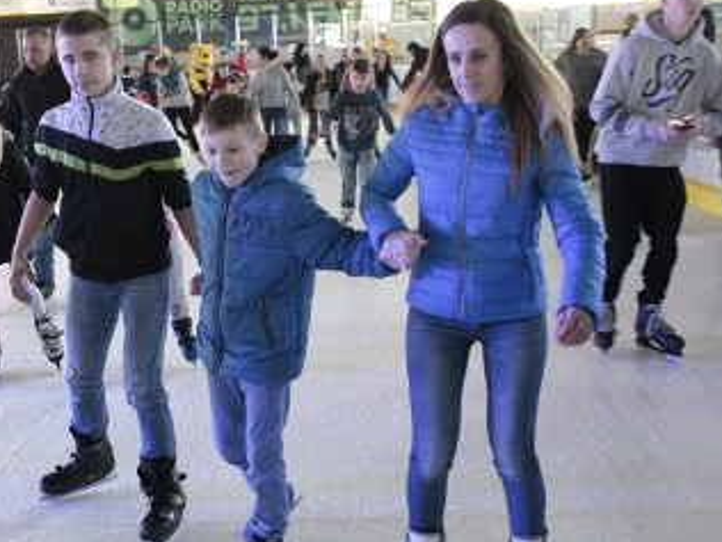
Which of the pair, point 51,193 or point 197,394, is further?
point 197,394

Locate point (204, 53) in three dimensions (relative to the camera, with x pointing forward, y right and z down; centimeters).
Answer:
(1678, -281, -389)

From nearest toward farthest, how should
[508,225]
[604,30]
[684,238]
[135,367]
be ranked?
[508,225], [135,367], [684,238], [604,30]

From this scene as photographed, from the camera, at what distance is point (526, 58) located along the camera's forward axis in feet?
6.02

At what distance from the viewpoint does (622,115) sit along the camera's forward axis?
11.4 ft

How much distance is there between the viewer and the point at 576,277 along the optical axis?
5.93 feet

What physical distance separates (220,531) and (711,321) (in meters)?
2.64

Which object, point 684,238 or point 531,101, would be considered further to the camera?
point 684,238

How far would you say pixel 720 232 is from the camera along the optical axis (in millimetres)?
6298

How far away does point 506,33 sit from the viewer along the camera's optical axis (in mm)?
1837

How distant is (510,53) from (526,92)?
0.08 metres

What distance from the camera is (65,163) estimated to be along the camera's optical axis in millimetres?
2337

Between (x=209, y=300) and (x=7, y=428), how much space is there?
1412mm

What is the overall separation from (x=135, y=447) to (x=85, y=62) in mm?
1236

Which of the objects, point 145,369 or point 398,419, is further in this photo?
point 398,419

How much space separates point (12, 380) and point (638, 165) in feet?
8.05

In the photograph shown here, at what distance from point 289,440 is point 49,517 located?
78cm

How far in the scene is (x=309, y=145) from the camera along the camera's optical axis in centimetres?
1094

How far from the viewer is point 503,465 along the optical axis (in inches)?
74.8

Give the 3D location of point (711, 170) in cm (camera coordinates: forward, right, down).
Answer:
(718, 249, -72)

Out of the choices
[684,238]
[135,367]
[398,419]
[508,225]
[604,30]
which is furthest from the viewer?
[604,30]

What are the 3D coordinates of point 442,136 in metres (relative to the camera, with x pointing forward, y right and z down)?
(1.85, 0.15, -0.26)

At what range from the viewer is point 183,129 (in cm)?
1142
